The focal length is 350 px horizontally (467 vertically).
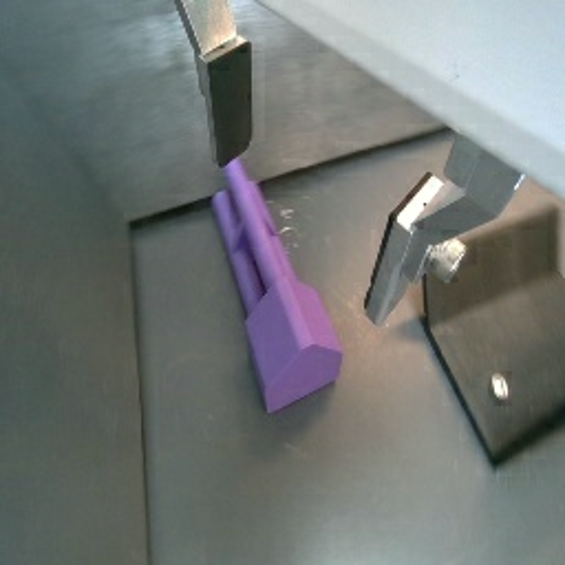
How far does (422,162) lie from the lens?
340mm

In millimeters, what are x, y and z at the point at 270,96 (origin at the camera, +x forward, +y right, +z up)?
(308, -5, 127)

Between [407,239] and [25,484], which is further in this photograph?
[25,484]

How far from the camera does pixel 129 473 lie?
0.655 ft

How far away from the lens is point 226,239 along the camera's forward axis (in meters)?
0.281

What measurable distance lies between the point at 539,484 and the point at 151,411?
24.7 cm

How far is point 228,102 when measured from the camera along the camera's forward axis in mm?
152

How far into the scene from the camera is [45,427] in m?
0.176

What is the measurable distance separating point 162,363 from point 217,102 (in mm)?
152

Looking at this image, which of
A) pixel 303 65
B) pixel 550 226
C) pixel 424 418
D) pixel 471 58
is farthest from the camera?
pixel 303 65

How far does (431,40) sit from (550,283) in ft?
0.901

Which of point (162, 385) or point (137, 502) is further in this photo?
point (162, 385)

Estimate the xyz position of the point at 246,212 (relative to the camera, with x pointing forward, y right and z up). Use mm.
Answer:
(256, -22, 40)

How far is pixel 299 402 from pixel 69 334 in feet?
0.485

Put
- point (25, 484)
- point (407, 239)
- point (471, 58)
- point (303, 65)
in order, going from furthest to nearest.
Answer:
point (303, 65) → point (25, 484) → point (407, 239) → point (471, 58)

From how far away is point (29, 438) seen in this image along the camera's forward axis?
0.168m

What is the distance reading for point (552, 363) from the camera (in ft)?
0.773

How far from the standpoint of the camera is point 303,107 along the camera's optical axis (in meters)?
0.315

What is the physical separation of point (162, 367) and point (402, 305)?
183 millimetres

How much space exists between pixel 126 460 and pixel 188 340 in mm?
74

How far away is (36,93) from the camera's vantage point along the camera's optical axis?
0.887ft

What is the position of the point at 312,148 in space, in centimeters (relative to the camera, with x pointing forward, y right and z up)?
(32.1, 3.4, 9.5)

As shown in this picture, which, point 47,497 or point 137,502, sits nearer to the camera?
point 47,497
